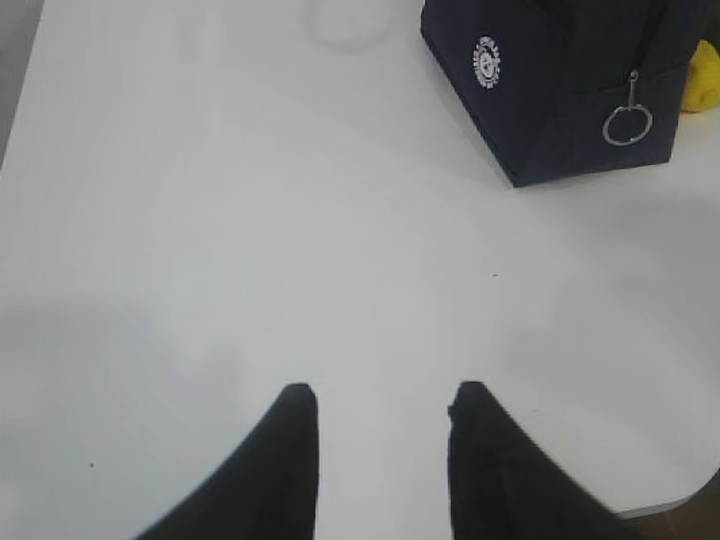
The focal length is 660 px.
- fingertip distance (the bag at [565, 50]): 292 millimetres.
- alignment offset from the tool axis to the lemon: Right: 214 millimetres, up: 18 millimetres.
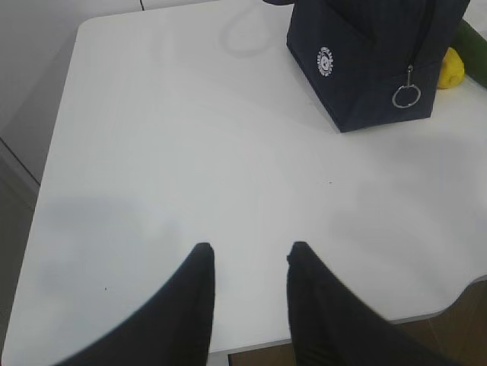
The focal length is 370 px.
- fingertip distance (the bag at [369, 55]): 295 millimetres.
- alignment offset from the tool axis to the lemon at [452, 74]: Right: 232 millimetres, up: 24 millimetres.
